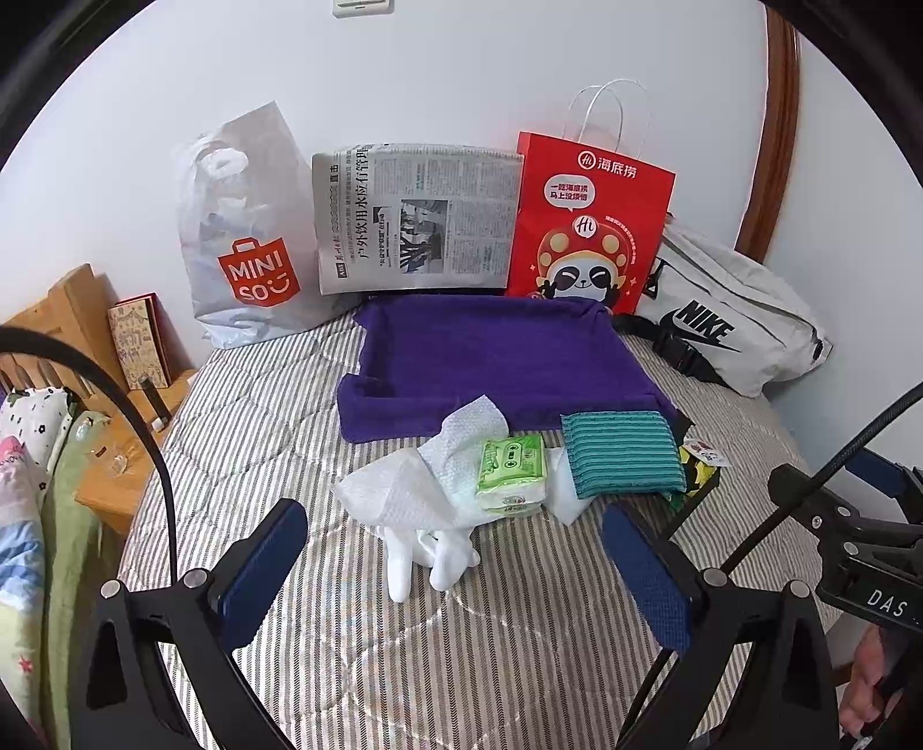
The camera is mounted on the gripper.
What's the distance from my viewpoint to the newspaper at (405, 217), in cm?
41.8 centimeters
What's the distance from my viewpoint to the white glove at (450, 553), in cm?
23.1 centimeters
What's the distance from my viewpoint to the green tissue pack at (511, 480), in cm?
25.9 centimeters
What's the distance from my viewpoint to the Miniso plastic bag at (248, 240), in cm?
31.4 centimeters
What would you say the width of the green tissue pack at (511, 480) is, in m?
0.052 meters
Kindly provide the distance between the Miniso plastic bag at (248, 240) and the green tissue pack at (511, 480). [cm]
36.3 centimeters
